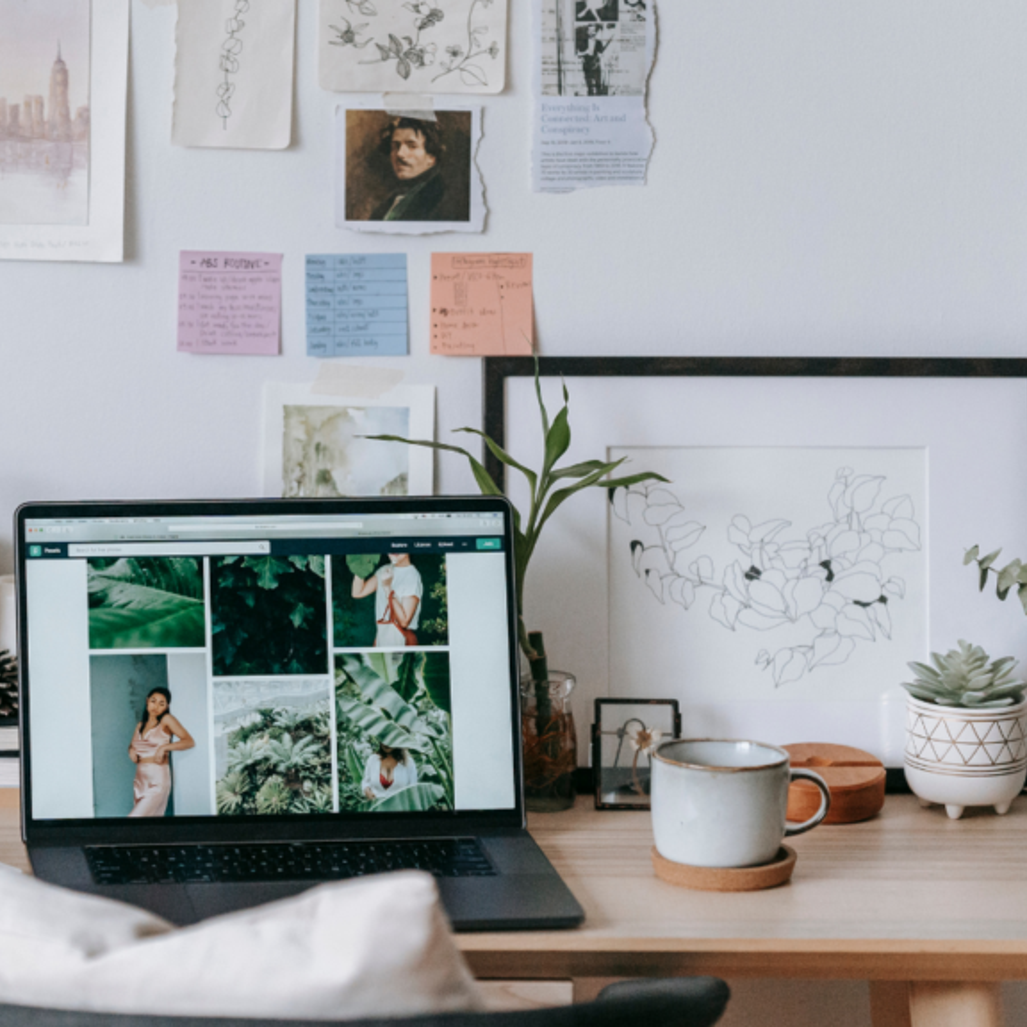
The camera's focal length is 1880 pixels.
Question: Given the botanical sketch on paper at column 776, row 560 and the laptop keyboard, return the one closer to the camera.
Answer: The laptop keyboard

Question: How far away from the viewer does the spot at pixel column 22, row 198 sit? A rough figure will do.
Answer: 5 feet

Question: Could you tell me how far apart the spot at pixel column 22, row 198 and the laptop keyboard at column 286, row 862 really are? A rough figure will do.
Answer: 2 feet

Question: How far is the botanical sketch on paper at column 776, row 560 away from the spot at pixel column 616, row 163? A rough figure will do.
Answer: 1 foot

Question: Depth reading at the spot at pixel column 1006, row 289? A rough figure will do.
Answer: 5 feet

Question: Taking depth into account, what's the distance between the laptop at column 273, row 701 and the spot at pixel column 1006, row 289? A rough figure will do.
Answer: 2 feet

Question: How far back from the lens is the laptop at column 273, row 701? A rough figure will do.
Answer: 5 feet

